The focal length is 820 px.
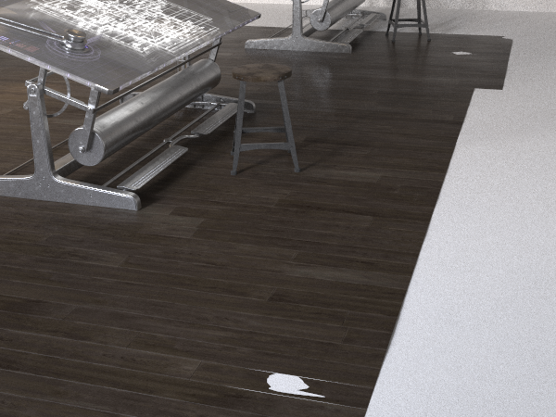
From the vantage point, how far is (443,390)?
253 cm

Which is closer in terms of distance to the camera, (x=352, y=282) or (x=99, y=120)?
(x=352, y=282)

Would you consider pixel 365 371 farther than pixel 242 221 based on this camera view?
No

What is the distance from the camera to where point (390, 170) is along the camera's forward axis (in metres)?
4.34

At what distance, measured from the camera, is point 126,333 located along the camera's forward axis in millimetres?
2869

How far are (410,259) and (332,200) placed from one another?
713mm

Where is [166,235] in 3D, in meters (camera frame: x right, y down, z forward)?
(-0.49, 0.12, 3.62)

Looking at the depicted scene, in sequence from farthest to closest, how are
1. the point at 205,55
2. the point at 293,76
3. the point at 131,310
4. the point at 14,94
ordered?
the point at 205,55 → the point at 293,76 → the point at 14,94 → the point at 131,310

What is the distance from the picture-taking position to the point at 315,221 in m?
3.73

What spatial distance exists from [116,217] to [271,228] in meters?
0.74

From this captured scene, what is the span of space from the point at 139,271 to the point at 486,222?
1.55 m

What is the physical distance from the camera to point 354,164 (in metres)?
4.45

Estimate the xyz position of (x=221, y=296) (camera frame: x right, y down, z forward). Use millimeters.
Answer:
(-215, 329, 3108)

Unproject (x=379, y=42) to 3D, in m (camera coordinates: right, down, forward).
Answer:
(0.94, -1.54, 7.55)

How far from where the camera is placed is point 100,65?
12.2 feet

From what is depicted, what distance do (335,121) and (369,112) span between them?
0.99 ft

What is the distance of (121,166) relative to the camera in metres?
4.48

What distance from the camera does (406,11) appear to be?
9.16 m

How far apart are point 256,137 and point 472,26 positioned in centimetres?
417

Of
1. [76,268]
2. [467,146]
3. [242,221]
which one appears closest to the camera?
[76,268]

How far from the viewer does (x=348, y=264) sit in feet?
10.9

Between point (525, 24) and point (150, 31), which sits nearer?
point (150, 31)

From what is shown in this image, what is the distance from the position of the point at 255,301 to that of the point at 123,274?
579 millimetres
